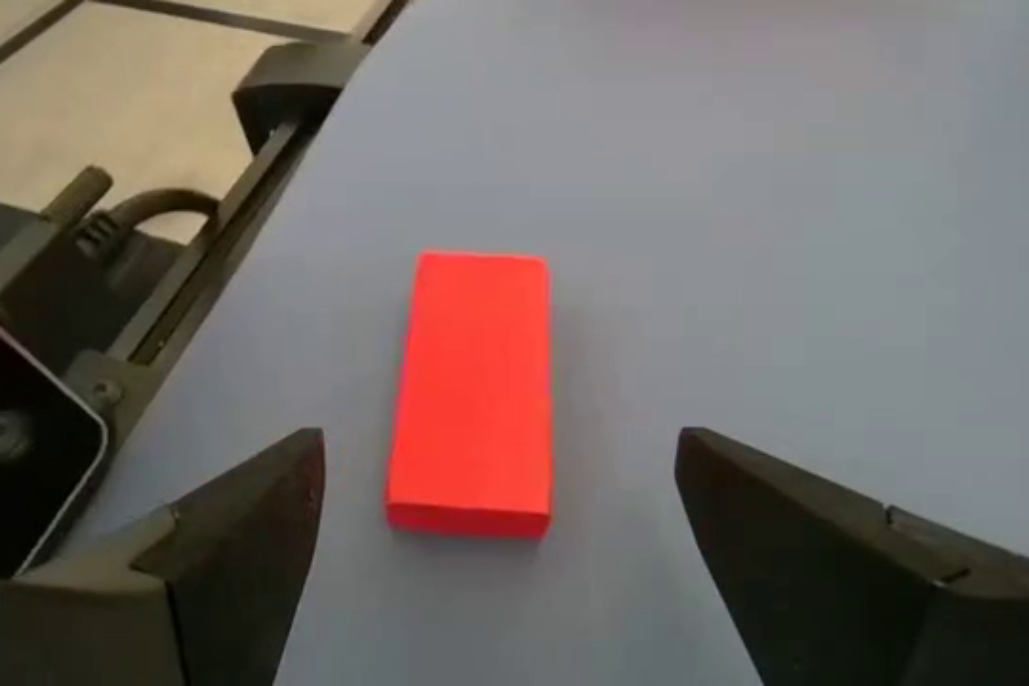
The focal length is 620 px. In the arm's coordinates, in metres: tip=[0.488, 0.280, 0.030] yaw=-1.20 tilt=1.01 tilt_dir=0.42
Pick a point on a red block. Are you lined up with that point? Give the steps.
Red block: at (469, 475)
Where the gripper would land if it went straight down: (499, 467)
Error right in the image ≈ -0.005 m
Error up in the image ≈ -0.002 m
Image right, in the arm's axes = (cos(yaw), sin(yaw)) = (cos(-1.20), sin(-1.20)) = (0.362, -0.932)
Image up, in the arm's axes = (-sin(yaw), cos(yaw)) = (0.932, 0.362)
Move = error right × image right + error up × image up = -0.005 × (0.362, -0.932) + (-0.002) × (0.932, 0.362) = (-0.004, 0.004) m
New position = tip + move = (0.488, 0.280) + (-0.004, 0.004) = (0.484, 0.284) m
Length of the move = √((-0.004)² + 0.004²) = 0.006 m
Lined up (within 0.02 m)? 0.006 < 0.02, so yes
